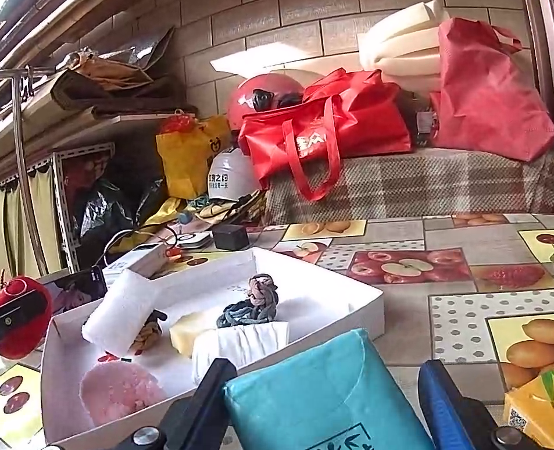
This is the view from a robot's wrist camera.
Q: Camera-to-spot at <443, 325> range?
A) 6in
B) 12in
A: B
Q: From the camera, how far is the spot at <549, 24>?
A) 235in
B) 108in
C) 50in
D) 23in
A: D
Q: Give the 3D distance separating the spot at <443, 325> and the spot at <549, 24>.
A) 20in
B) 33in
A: B
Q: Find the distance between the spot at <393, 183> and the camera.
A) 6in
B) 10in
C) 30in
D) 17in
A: C
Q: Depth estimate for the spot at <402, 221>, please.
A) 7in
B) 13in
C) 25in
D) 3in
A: C
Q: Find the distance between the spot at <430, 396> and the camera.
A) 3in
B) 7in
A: A
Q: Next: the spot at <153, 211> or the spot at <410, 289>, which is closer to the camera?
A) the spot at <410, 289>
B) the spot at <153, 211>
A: A
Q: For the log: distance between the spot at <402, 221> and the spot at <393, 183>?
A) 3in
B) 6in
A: B
